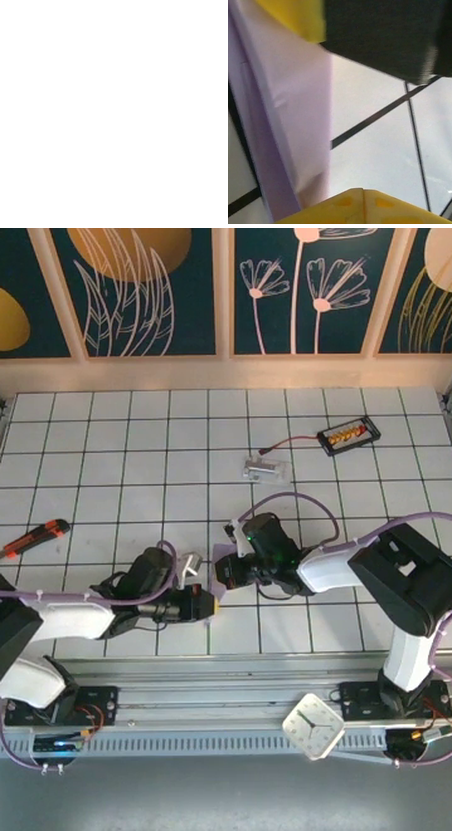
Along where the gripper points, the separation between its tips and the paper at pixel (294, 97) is 2.6 cm.
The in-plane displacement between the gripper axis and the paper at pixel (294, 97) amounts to 2.6 cm left and 2.9 cm up.
